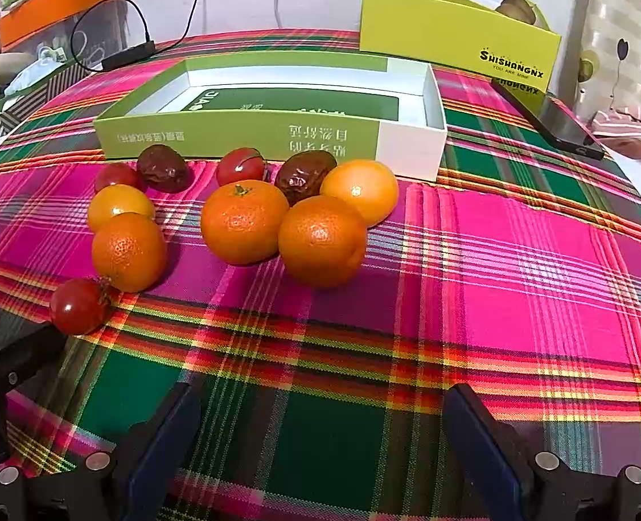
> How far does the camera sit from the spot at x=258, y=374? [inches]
4.8 inches.
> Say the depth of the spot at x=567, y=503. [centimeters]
4.6 centimeters.
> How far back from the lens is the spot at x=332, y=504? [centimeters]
9.1 centimeters.
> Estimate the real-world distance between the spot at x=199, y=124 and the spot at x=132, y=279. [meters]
0.115 meters.
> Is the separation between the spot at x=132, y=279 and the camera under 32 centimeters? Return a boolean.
True
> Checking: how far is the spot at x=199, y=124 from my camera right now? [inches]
7.9 inches.
